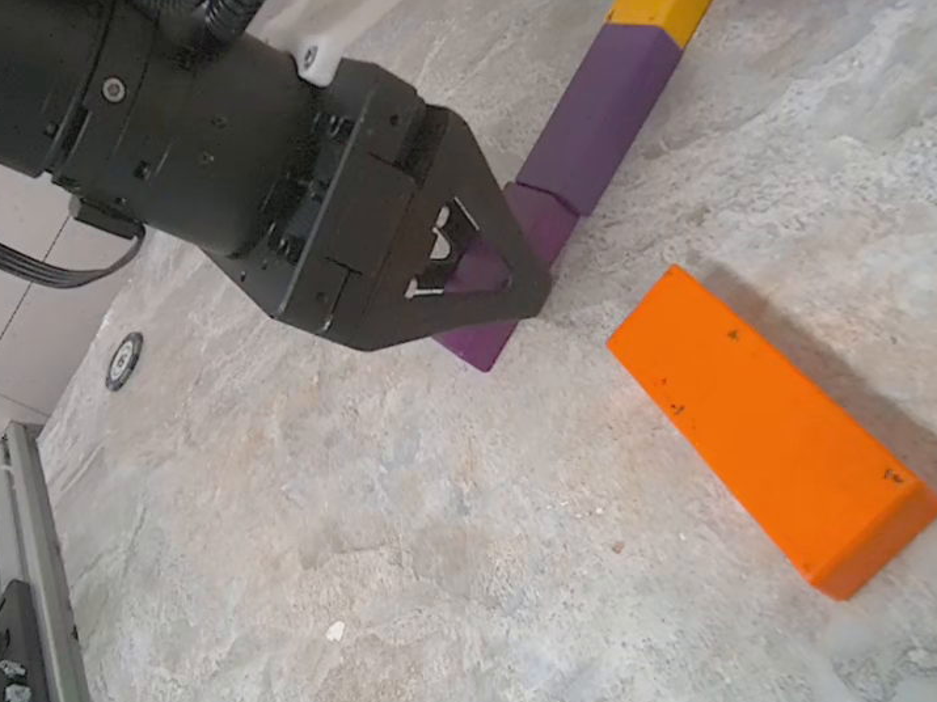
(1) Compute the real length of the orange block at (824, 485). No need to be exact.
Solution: approx. 9 centimeters
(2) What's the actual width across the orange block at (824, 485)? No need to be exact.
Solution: approx. 3 centimeters
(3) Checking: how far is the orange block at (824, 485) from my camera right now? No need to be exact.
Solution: approx. 19 centimeters
